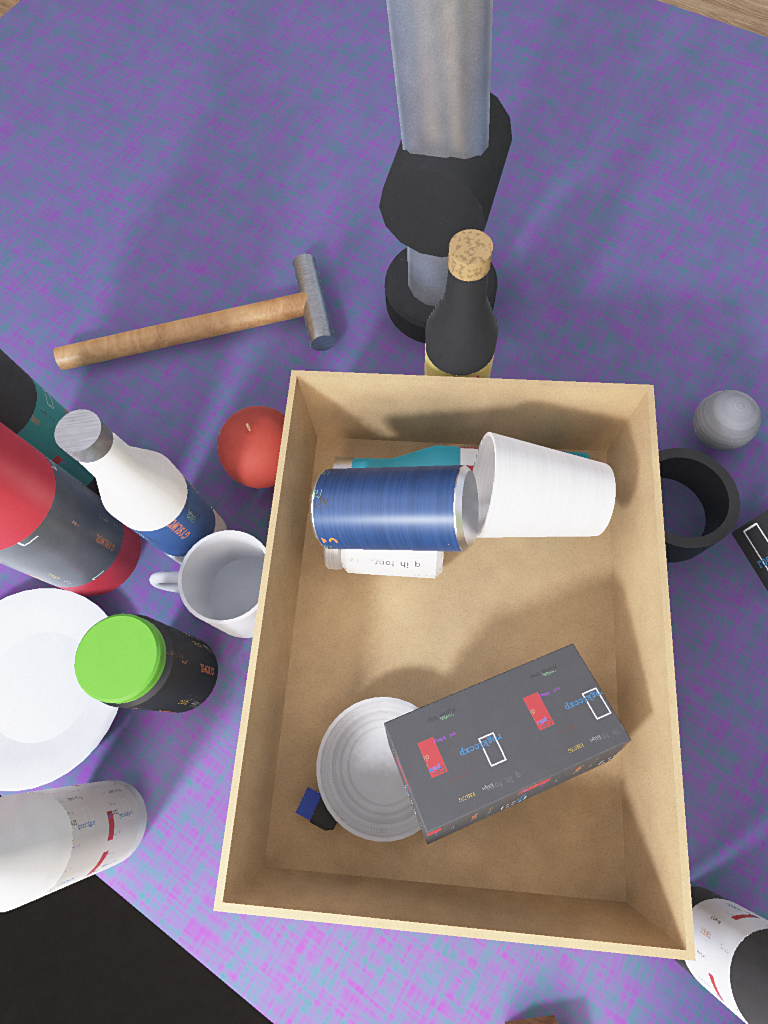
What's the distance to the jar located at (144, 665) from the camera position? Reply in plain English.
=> From the look of it, the jar located at (144, 665) is 44 cm from the camera.
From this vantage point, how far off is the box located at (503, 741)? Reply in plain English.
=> The photo places the box located at (503, 741) at a depth of 44 cm.
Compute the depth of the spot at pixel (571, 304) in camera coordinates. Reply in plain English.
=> Measured from the camera, the spot at pixel (571, 304) is 68 cm away.
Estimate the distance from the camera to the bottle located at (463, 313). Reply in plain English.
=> The range from the camera to the bottle located at (463, 313) is 48 cm.
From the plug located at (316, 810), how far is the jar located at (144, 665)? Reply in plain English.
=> Measured point to point, the plug located at (316, 810) and the jar located at (144, 665) are 19 cm apart.
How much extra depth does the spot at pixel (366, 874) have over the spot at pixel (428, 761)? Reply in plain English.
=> The additional distance from the camera to the spot at pixel (366, 874), beyond the spot at pixel (428, 761), is 7 cm.
